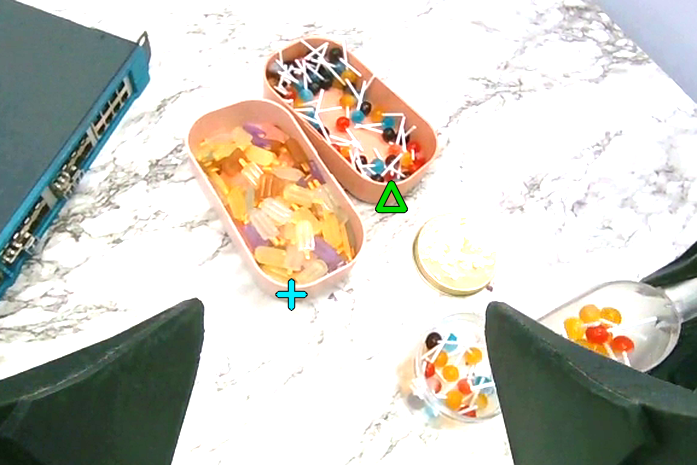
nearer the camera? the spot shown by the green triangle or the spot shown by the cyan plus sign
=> the spot shown by the cyan plus sign
